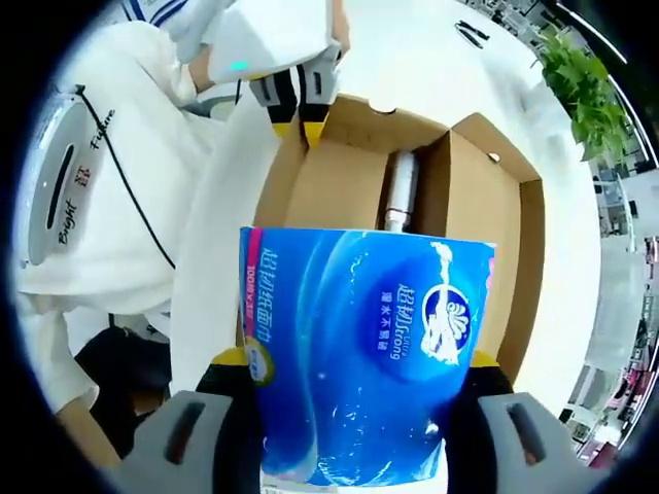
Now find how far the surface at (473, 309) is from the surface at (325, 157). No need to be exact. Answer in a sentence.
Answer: Measured in 3D, the distance from the surface at (325, 157) to the surface at (473, 309) is 0.25 meters.
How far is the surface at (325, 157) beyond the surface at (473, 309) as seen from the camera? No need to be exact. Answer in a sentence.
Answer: The front-to-back separation from the surface at (473, 309) back to the surface at (325, 157) is 0.20 meters.
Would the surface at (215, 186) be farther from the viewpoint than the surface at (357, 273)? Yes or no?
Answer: Yes.
